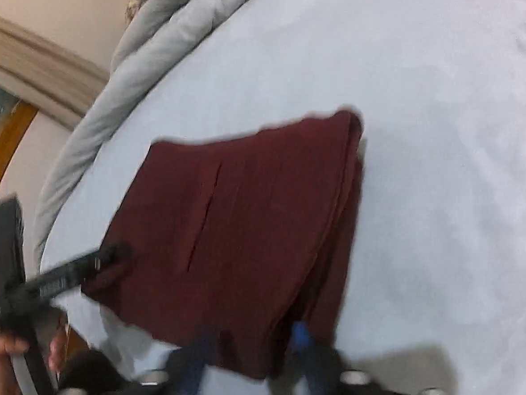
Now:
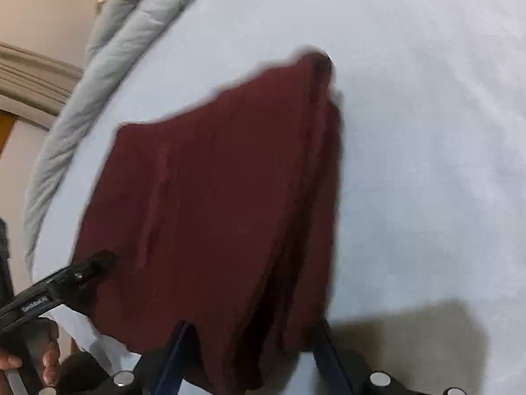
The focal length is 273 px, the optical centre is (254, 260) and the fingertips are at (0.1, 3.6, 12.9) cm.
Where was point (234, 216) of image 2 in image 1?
[272, 242]
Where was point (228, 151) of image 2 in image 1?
[268, 185]
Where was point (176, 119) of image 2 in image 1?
[215, 145]
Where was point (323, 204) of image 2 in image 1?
[343, 239]
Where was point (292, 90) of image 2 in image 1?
[330, 141]
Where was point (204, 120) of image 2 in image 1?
[244, 151]
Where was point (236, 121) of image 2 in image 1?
[277, 160]
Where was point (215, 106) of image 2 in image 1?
[256, 141]
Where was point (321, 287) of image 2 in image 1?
[335, 306]
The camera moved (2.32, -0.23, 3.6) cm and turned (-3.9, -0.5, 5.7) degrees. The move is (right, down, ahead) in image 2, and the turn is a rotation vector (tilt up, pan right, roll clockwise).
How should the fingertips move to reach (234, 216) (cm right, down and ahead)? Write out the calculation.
Same point in image 1: (272, 242)
Lens distortion: small
Corrected for the turn = (272, 242) rotated by (3.9, 0.5, -5.7) degrees = (272, 221)
Parallax in x = 272 - 234 = 38 px
Pixels from centre = 272 - 254 = 18 px
Depth = (focal length × move right - pixels from centre × move ahead) / parallax = (273 × 2.32 - 18 × 3.6) / 38 = (633.36 - 64.8) / 38 = 568.56 / 38 = 15.0 cm
Right of the camera = (x - centre x) × depth / focal length = (234 - 254) × 15.0 / 273 = -1.1 cm
Down from the camera = (y - centre y) × depth / focal length = (216 - 260) × 15.0 / 273 = -2.4 cm
From the fingertips = (right, down, depth) - fingertips = (-1.1, -2.4, 15.0) - (0.1, 3.6, 12.9) = (-1.2, -6.0, 2.1) cm
Between the fingers? no
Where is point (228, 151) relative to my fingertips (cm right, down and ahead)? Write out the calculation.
Same point in image 1: (268, 185)
Lens distortion: small
Corrected for the turn = (268, 185) rotated by (3.9, 0.5, -5.7) degrees = (262, 163)
Parallax in x = 262 - 228 = 34 px
Pixels from centre = 262 - 254 = 8 px
Depth = (focal length × move right - pixels from centre × move ahead) / parallax = (273 × 2.32 - 8 × 3.6) / 34 = (633.36 - 28.8) / 34 = 604.56 / 34 = 17.8 cm
Right of the camera ≈ -1.8 cm
Down from the camera ≈ -7.5 cm
From the fingertips = (right, down, depth) - fingertips = (-1.8, -7.5, 17.8) - (0.1, 3.6, 12.9) = (-1.9, -11.1, 4.9) cm
Between the fingers? no
